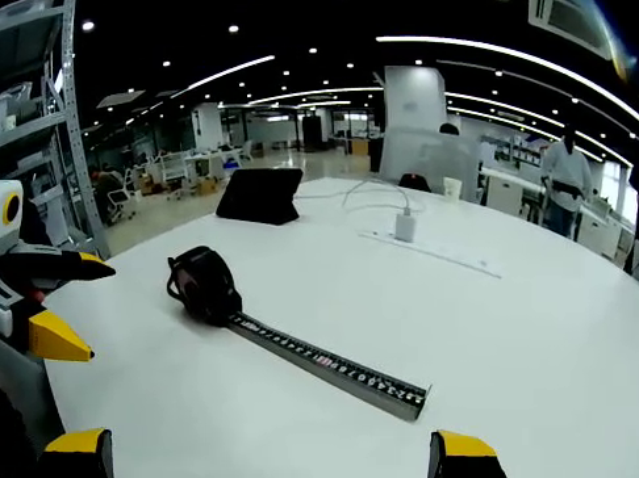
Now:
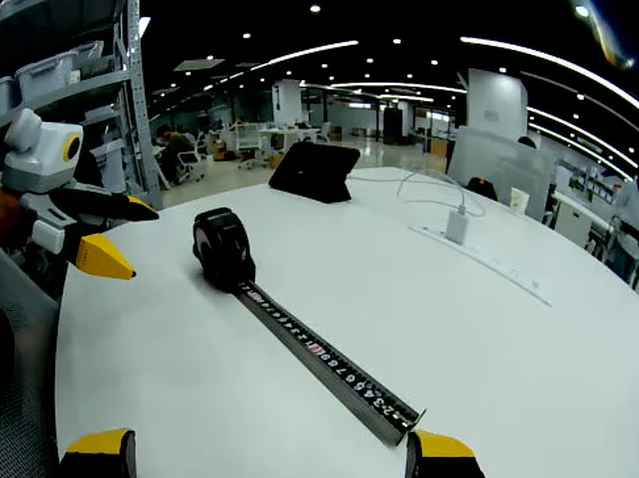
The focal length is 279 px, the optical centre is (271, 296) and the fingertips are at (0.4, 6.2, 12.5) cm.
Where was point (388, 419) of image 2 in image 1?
[404, 401]
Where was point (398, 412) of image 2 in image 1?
[410, 393]
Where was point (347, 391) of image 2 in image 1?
[361, 388]
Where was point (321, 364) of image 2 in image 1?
[331, 372]
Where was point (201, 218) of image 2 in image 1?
[182, 260]
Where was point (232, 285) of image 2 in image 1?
[223, 320]
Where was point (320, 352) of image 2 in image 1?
[328, 363]
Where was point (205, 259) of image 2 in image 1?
[191, 299]
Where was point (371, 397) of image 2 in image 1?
[383, 387]
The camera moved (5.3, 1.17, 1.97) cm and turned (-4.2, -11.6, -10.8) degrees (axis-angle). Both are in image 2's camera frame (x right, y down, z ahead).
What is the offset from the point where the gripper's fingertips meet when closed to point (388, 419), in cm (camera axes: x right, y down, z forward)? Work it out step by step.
In image 1: (404, 401)
Lens distortion: significant, but it mostly cancels in the depth
With the camera's turn undone = (404, 401) rotated by (4.2, 11.6, 10.8) degrees = (452, 420)
Disparity in x = 452 − 388 = 64 px
Pixels from centre = 452 − 271 = 181 px
Depth = (focal length × move right − pixels from centre × move ahead) ÷ disparity = (279 × 5.3 − 181 × 1.97) ÷ 64 = (1478.7 − 356.57) ÷ 64 = 1122.13 ÷ 64 = 17.5 cm
Right of the camera ≈ 8.4 cm
Down from the camera ≈ 8.9 cm
From the fingertips = (right, down, depth) − fingertips = (8.4, 8.9, 17.5) − (0.4, 6.2, 12.5) = (8.0, 2.7, 5.0) cm
Between the fingers? no
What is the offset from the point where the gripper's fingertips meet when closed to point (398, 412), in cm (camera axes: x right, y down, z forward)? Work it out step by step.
In image 1: (410, 393)
Lens distortion: significant, but it mostly cancels in the depth
With the camera's turn undone = (410, 393) rotated by (4.2, 11.6, 10.8) degrees = (462, 413)
Disparity in x = 462 − 398 = 64 px
Pixels from centre = 462 − 271 = 191 px
Depth = (focal length × move right − pixels from centre × move ahead) ÷ disparity = (279 × 5.3 − 191 × 1.97) ÷ 64 = (1478.7 − 376.27) ÷ 64 = 1102.43 ÷ 64 = 17.2 cm
Right of the camera ≈ 9.1 cm
Down from the camera ≈ 8.3 cm
From the fingertips = (right, down, depth) − fingertips = (9.1, 8.3, 17.2) − (0.4, 6.2, 12.5) = (8.7, 2.1, 4.7) cm
Between the fingers? no
